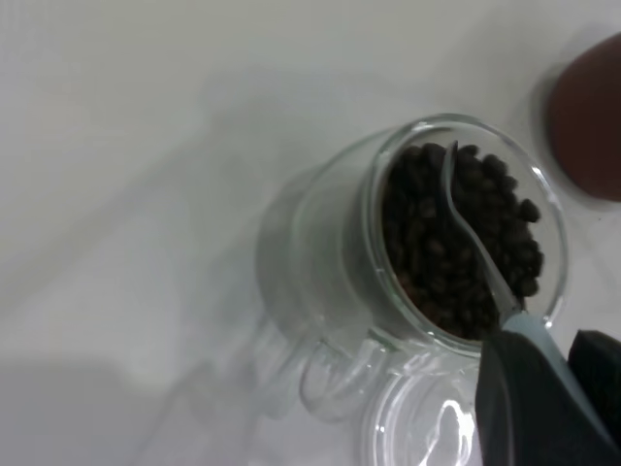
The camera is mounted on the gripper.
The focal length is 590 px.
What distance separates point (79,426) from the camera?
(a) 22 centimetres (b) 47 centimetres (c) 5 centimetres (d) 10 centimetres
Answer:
a
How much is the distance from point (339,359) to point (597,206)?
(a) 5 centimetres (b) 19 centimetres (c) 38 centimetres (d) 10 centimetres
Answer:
b
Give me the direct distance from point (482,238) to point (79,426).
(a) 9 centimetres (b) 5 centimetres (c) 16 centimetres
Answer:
c
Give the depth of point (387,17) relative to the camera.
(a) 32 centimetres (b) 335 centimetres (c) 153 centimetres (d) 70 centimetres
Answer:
a
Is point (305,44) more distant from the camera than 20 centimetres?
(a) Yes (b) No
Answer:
a
